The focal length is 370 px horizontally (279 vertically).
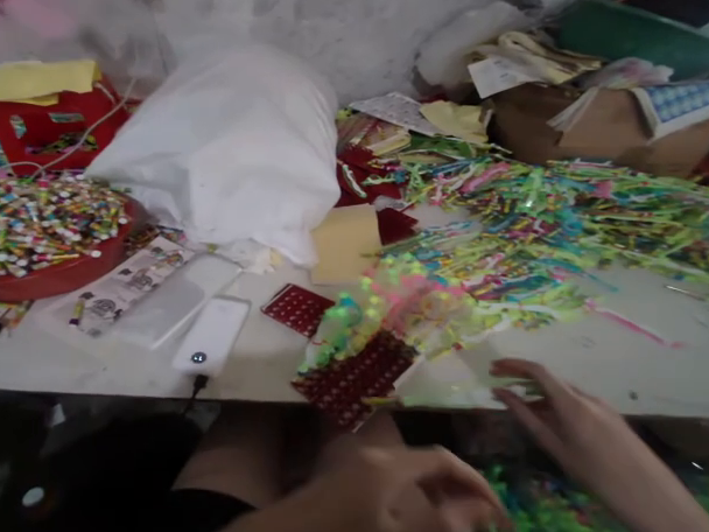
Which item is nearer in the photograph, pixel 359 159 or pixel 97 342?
pixel 97 342

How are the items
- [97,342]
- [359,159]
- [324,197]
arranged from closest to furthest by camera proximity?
[97,342], [324,197], [359,159]

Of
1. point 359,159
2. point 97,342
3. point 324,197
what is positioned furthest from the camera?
point 359,159

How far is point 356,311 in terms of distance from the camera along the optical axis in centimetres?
45.2

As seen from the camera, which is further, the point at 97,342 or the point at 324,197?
the point at 324,197

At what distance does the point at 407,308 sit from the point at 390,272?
8.5 cm

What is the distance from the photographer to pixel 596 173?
3.078ft

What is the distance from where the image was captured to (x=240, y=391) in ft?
1.747

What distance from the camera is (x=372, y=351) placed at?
601 millimetres

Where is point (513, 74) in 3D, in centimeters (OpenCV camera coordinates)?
(36.5, -58.8, 86.2)

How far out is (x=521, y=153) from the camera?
3.490 feet

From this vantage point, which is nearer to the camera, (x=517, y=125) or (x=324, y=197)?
(x=324, y=197)

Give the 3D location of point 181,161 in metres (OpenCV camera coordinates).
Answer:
(-0.290, -0.231, 0.551)

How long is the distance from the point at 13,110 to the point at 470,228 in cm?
108.8

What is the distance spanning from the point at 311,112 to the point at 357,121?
463mm

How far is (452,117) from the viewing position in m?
1.123

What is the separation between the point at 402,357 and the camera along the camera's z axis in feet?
1.969

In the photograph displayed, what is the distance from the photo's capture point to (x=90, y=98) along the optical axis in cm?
66.6

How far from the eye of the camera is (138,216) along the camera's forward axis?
69.4 cm

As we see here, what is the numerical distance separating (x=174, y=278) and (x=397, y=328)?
0.392 meters

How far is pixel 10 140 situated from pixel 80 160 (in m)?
0.159

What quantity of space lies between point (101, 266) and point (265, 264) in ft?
0.934

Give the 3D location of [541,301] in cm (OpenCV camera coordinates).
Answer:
(30.9, 7.1, 73.5)
